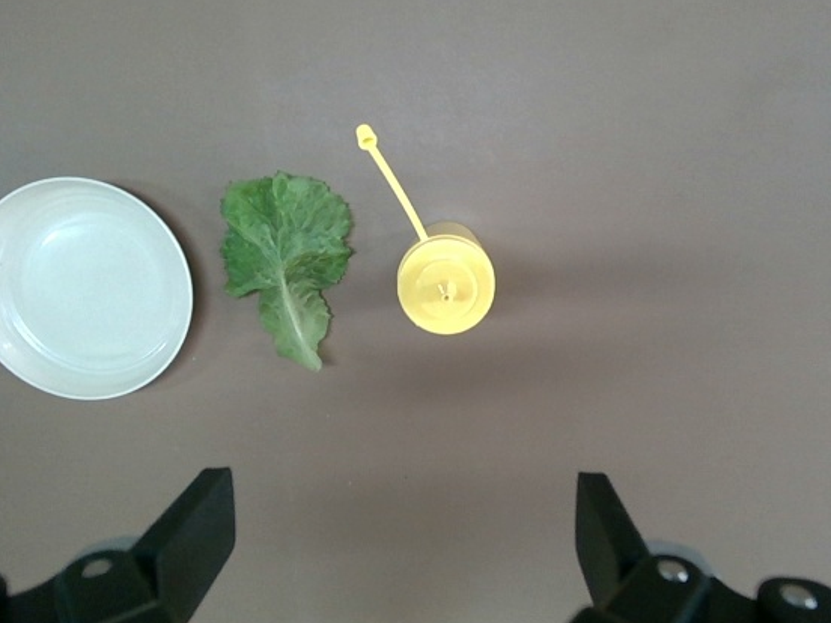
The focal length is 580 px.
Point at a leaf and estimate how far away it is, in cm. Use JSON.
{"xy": [286, 250], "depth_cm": 51.0}
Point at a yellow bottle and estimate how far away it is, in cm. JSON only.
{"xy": [447, 276], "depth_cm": 36.0}
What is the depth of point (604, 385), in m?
0.550
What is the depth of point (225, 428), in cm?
55.5
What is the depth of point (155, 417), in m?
0.552
